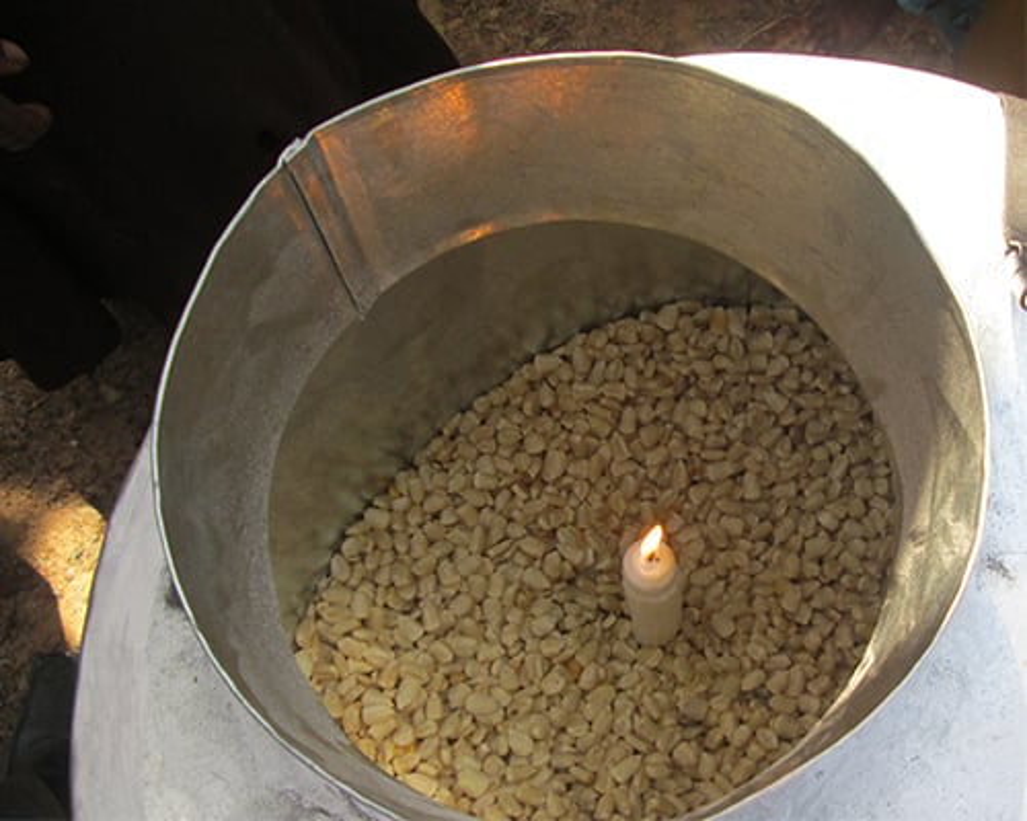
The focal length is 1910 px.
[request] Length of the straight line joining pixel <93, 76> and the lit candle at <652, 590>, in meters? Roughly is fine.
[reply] 0.33
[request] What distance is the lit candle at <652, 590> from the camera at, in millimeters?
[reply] 722
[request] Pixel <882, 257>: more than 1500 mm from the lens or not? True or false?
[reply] false
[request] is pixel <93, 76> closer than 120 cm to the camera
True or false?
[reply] true
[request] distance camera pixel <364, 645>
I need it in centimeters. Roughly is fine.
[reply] 78
